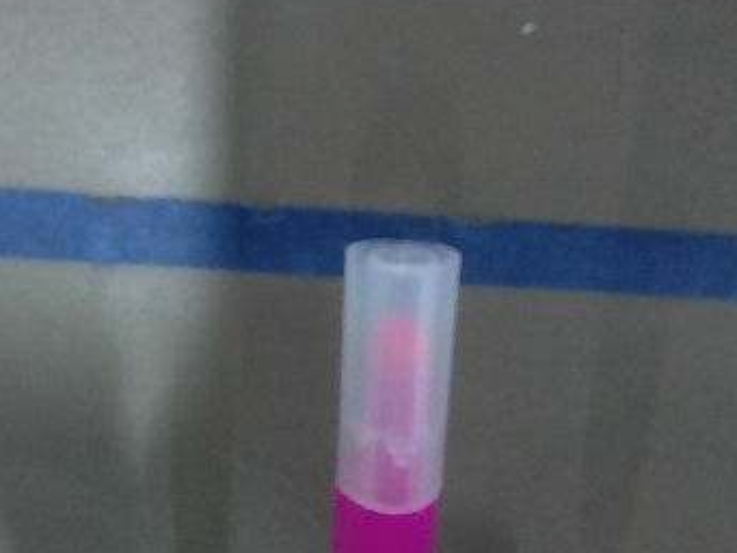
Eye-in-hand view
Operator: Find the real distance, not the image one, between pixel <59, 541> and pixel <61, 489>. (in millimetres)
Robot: approx. 10 mm
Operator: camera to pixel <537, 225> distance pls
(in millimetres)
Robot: approx. 159 mm
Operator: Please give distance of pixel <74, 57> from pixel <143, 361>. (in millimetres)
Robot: approx. 49 mm
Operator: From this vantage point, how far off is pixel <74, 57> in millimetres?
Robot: approx. 148 mm
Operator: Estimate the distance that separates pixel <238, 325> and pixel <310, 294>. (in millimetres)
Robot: approx. 13 mm
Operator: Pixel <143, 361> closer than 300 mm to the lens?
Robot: yes
